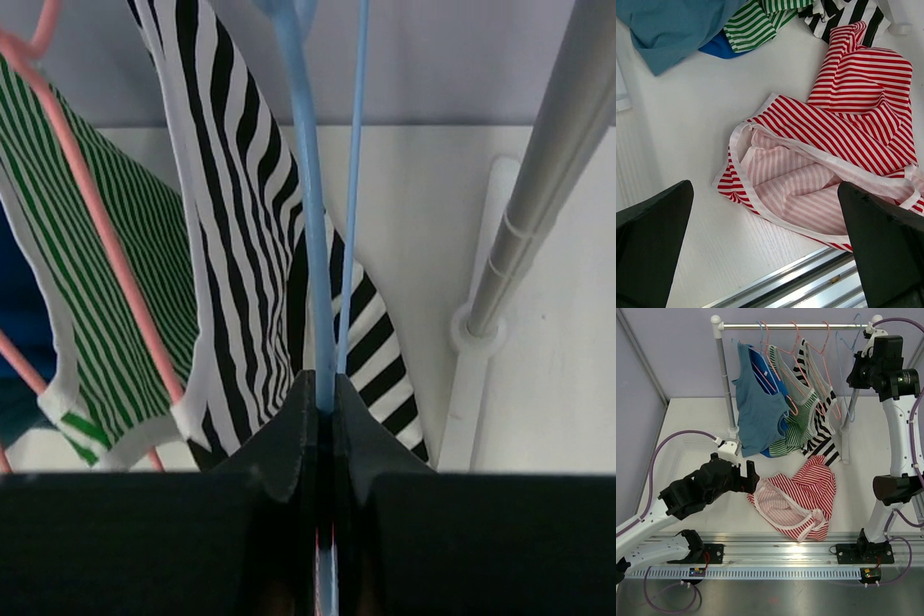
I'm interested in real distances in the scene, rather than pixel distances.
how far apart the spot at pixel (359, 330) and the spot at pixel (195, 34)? That's roughly 304 millimetres.
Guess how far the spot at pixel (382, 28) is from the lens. Close to 431 millimetres.
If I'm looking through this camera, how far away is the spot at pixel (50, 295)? I'd estimate 229 millimetres.
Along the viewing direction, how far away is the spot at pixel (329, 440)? Around 92 millimetres.
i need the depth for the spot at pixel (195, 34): Looks like 276 millimetres.
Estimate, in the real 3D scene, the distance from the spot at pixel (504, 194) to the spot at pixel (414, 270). That's roughly 120 millimetres.
